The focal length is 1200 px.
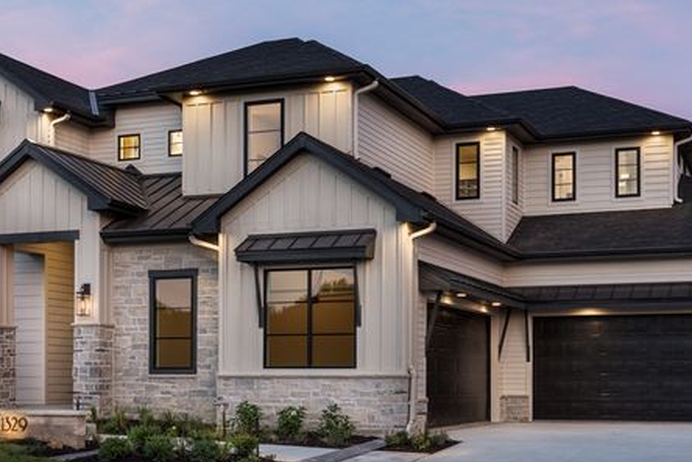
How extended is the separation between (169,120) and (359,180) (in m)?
7.12

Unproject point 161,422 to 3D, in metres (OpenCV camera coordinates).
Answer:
(-3.28, 3.39, 21.24)

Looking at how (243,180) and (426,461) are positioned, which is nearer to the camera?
(426,461)

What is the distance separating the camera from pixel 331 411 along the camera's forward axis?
68.2 ft

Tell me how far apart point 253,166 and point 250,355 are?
4.44 metres

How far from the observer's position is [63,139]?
1044 inches

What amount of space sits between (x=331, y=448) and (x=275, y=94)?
27.2 feet

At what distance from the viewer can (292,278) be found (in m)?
21.9

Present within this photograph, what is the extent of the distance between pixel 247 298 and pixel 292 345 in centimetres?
125

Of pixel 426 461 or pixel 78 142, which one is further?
pixel 78 142

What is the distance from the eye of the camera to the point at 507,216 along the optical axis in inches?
1095

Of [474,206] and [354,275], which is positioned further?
[474,206]

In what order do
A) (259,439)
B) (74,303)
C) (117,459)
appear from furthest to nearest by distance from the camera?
(74,303)
(259,439)
(117,459)

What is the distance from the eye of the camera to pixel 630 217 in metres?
28.1

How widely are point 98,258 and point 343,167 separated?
5.65 metres

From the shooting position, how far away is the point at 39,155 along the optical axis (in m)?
23.9

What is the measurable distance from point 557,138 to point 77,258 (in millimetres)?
11842

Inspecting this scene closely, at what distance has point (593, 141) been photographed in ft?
94.6

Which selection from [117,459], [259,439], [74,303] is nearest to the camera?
[117,459]

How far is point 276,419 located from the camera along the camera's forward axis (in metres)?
21.4

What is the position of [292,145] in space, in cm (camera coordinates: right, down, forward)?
(-98, -155, 2172)

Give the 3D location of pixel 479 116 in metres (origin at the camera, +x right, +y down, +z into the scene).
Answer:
(3.09, -2.66, 27.84)

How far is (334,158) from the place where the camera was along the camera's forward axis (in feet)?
70.1
